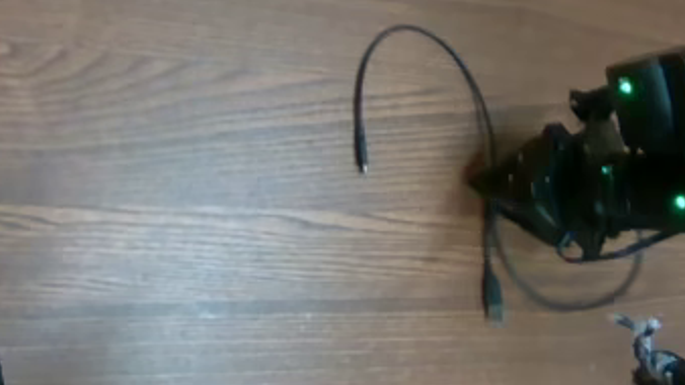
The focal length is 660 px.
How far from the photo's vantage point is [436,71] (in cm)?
63.0

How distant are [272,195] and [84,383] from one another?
0.645 ft

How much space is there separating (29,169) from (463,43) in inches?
16.17

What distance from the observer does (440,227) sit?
60.1cm

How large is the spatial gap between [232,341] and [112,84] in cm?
22.1

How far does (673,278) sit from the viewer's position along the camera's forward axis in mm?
698

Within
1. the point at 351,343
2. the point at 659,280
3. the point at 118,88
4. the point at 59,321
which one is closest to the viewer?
the point at 59,321

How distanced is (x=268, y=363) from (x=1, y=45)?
1.038 ft

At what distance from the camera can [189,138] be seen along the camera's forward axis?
20.68 inches

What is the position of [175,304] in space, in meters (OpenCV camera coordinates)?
(-0.126, 0.084, 0.499)

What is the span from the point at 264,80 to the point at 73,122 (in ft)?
0.52

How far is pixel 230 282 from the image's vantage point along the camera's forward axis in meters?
0.52

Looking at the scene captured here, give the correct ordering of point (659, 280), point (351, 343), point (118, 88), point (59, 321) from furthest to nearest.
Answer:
point (659, 280) > point (351, 343) > point (118, 88) > point (59, 321)

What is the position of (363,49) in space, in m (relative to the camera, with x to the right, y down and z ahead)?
(0.019, -0.133, 0.603)

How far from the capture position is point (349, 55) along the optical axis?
1.956ft

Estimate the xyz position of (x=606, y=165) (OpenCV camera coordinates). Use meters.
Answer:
(0.194, -0.021, 0.488)

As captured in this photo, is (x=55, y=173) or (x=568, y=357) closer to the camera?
(x=55, y=173)

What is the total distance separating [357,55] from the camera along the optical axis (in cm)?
59.9

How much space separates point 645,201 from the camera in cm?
46.2

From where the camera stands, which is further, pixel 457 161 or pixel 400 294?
pixel 457 161

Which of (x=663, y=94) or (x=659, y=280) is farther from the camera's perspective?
(x=659, y=280)

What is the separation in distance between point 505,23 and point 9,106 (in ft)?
1.55

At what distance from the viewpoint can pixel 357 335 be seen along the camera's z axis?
55.1 centimetres
